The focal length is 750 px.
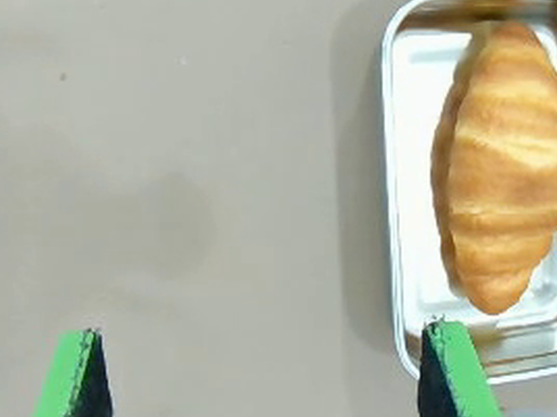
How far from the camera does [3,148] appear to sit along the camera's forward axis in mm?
362

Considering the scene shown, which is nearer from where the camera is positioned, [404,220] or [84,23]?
[84,23]

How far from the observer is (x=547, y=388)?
1.344 feet

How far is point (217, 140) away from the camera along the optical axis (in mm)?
372

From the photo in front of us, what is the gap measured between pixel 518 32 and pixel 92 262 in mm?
246

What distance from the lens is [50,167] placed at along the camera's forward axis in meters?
0.37

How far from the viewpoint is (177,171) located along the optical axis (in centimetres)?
37.3

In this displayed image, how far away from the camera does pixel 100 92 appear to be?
1.191ft

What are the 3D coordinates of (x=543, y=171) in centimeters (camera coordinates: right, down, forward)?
(12.4, -1.7, 33.9)

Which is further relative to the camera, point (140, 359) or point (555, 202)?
point (140, 359)

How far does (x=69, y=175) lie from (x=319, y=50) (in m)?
0.14

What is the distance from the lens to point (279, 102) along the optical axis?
372mm

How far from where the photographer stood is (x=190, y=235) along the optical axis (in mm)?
378

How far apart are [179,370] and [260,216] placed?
92 millimetres

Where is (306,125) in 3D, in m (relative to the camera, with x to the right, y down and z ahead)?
(0.014, -0.041, 0.375)

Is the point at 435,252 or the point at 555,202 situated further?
the point at 435,252

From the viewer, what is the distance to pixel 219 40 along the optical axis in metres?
0.36

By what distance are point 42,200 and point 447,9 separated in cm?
22.5

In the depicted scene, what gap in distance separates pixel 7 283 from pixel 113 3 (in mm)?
153

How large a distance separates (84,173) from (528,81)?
22.4 cm

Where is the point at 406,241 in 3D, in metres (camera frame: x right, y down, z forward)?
(0.066, 0.018, 0.388)
